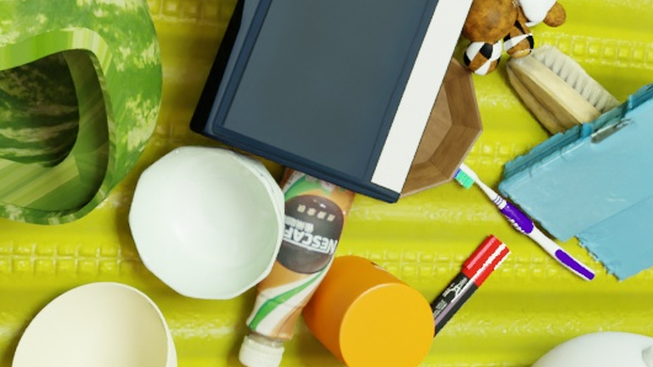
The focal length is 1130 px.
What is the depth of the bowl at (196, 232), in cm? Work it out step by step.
Edge pixels: (127, 222), (284, 222)
Real size ≈ 11.7 cm
Size in the image = 284 − 127 = 157 px
Distance from the camera = focal length × real size / size in the image = 1130 × 11.7 / 157 = 84.2 cm
